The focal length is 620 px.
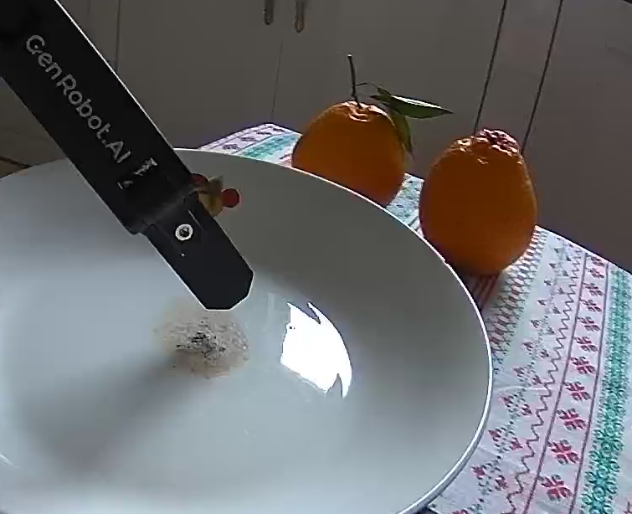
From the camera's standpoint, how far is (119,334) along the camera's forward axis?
17.2 cm

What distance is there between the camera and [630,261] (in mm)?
990

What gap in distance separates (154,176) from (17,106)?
149.4 centimetres

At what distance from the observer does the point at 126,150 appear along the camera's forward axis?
127mm

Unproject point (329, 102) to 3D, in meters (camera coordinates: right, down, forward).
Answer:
(0.031, -0.280, 1.113)

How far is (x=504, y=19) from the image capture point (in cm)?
93.0

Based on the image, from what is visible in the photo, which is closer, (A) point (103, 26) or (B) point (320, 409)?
(B) point (320, 409)

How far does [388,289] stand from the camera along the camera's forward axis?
0.196 meters

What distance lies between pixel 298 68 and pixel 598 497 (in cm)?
97.4

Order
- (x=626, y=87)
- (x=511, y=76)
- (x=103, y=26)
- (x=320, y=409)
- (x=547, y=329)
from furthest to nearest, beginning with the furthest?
(x=103, y=26) → (x=511, y=76) → (x=626, y=87) → (x=547, y=329) → (x=320, y=409)

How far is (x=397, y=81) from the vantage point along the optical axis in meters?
1.051

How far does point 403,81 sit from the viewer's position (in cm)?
104.5

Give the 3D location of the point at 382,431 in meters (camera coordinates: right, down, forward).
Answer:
(0.018, 0.044, 0.154)

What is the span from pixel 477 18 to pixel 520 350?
758mm

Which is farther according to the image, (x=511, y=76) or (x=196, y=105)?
(x=196, y=105)

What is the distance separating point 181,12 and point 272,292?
3.558ft

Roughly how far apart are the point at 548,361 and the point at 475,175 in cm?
12.1

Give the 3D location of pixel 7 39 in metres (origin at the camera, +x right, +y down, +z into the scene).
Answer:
(-0.062, -0.048, 0.115)

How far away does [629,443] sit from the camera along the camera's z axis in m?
0.301

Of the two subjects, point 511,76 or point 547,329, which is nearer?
point 547,329

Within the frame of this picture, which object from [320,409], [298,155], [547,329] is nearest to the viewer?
[320,409]

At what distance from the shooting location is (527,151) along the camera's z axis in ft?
3.297

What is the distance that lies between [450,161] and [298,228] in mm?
205
